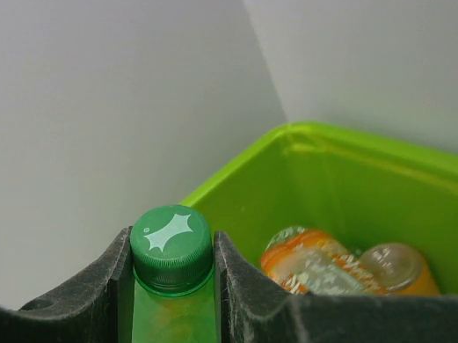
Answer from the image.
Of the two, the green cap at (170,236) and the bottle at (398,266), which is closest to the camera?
Pretty sure it's the green cap.

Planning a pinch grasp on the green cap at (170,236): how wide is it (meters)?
Looks like 0.03m.

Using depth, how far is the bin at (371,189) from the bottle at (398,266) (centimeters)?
Best guess: 8cm.

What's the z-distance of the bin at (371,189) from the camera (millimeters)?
I'd estimate 340mm.

